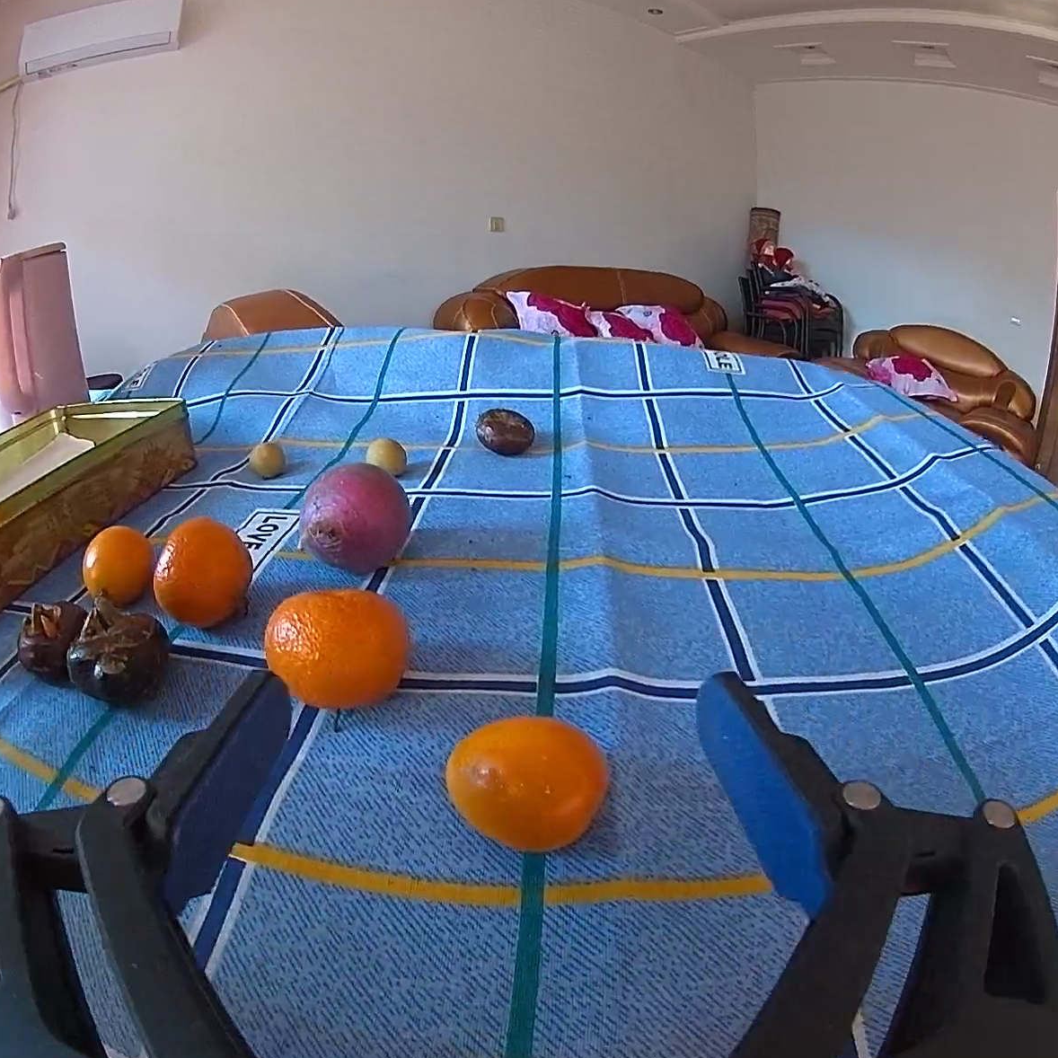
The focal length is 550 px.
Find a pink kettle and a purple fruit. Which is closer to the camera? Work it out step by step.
Pink kettle: pixel (32, 369), depth ~ 41.6 cm
Purple fruit: pixel (357, 507), depth ~ 22.9 cm
Depths: 22.9 < 41.6
Closer to the camera: purple fruit
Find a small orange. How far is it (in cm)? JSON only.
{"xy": [526, 779], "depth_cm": 11.9}
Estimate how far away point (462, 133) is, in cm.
242.6
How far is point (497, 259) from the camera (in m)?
2.845
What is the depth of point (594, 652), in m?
0.196
